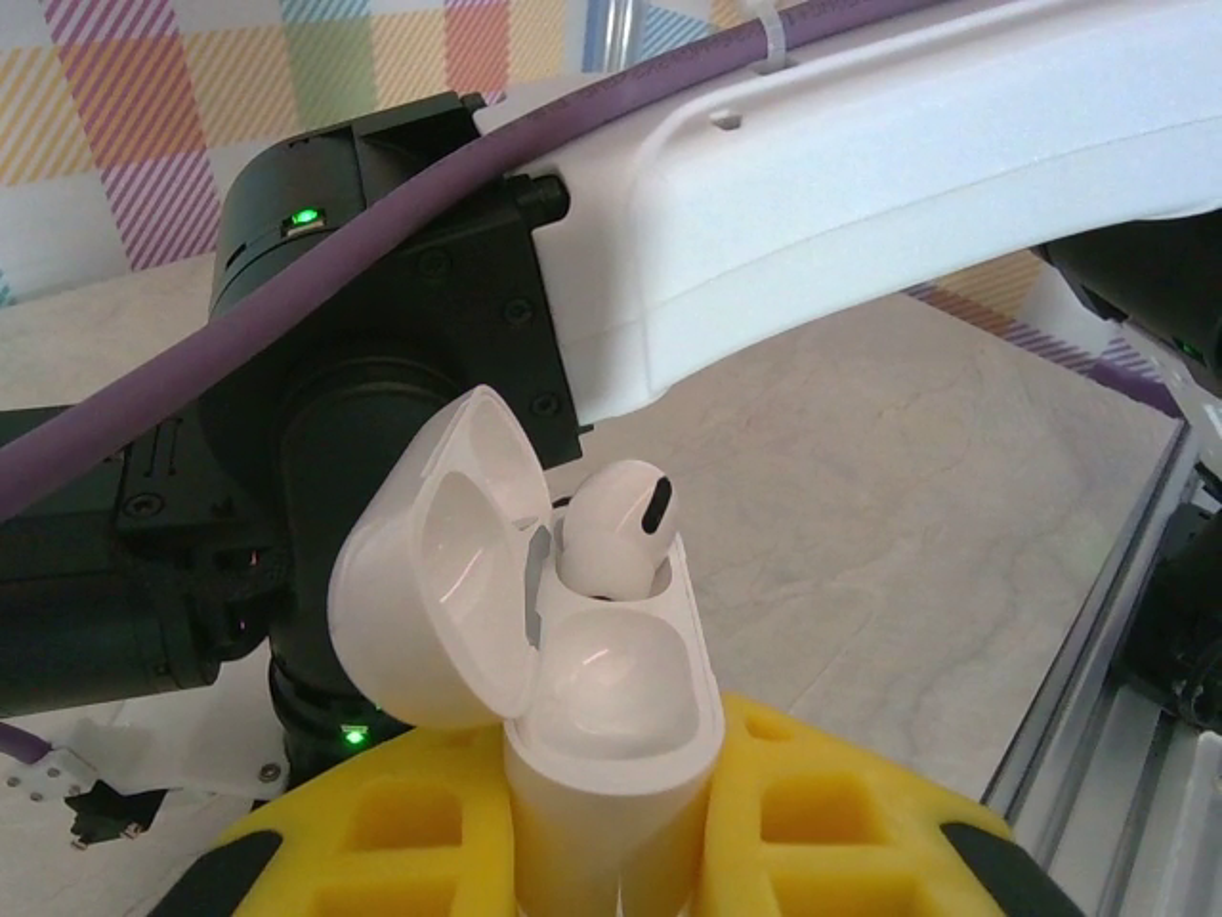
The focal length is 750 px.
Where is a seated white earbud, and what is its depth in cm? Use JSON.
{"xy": [615, 537], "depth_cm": 9.4}
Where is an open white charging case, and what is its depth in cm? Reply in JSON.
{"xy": [611, 709], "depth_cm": 7.4}
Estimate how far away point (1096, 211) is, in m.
0.167
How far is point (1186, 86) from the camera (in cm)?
15.1
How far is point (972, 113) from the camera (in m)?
0.143
